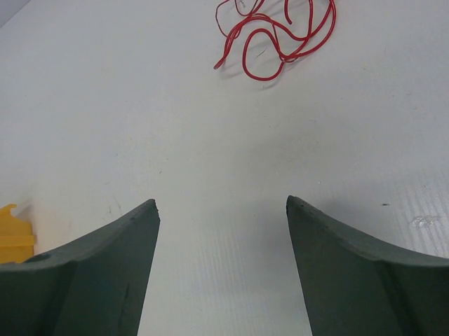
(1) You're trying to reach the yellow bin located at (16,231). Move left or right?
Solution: Left.
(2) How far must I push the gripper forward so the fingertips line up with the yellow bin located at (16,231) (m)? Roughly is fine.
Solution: 0.09 meters.
